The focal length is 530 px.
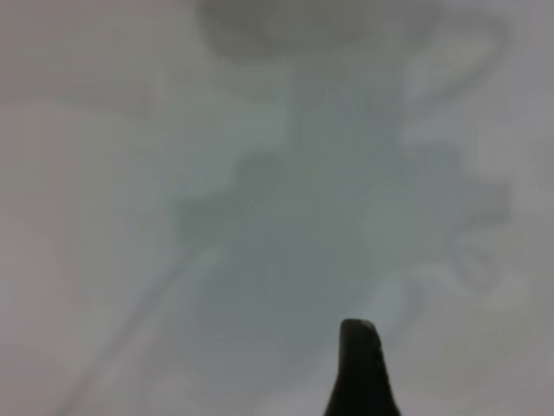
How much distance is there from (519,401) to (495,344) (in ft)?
0.146

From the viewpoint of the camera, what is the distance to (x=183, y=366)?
25.7 centimetres

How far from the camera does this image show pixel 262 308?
0.840ft

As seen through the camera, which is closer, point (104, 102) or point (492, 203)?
point (104, 102)

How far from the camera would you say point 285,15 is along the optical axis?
21.9cm

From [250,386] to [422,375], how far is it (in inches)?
3.67

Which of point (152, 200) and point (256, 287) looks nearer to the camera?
point (152, 200)

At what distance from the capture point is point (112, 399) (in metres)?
0.256

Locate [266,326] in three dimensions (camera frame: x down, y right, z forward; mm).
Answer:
(56, -3, 259)

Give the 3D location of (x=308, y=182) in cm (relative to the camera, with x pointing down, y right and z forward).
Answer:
(-1.4, 1.7, 24.2)

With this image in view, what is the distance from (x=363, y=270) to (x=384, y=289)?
0.016 meters

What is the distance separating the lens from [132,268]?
0.782ft

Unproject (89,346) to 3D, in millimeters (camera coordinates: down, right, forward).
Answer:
(62, -84, 246)

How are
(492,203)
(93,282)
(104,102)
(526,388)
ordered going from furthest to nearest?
(526,388)
(492,203)
(93,282)
(104,102)

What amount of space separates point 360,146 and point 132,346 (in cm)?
14.2

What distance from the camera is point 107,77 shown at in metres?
0.214

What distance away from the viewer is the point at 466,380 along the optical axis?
0.291 meters

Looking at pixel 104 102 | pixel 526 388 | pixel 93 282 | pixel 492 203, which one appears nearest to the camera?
pixel 104 102

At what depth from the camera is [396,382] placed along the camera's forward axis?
0.929ft

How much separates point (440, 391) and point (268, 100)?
0.184 metres

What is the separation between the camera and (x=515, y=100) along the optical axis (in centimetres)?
24.8

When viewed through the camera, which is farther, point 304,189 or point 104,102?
point 304,189

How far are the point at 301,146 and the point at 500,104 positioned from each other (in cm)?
9.6
